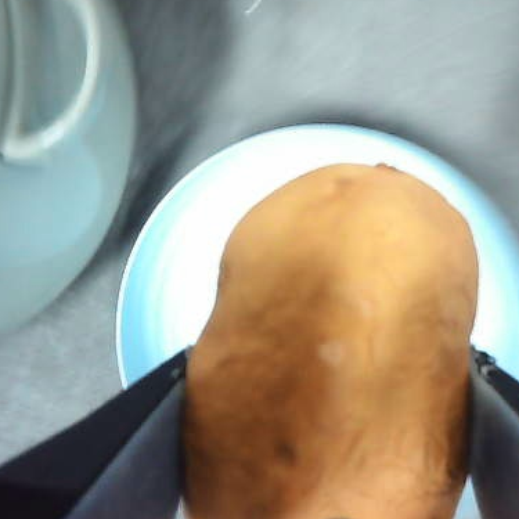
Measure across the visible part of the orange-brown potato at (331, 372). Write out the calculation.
Physical size ≈ 4.9 cm
Endpoints: (190, 364), (466, 380)
Apparent size = √((466 − 190)² + (380 − 364)²) = 276 px
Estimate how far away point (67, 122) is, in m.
0.202
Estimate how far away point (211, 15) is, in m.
0.317
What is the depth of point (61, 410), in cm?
33.6
